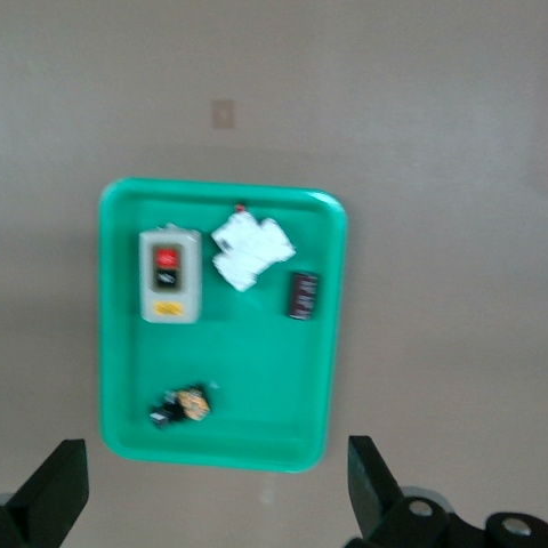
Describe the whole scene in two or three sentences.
A green tray sits on a plain greyish-beige surface, seen from above. It holds a light grey switch box with a red and a black button, some crumpled white material, a dark cylindrical object and a small black and tan item. Two dark gripper fingers reach in from the bottom corners.
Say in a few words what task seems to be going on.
Picking objects from a tray
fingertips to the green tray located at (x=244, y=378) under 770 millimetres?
yes
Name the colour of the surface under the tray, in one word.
Beige
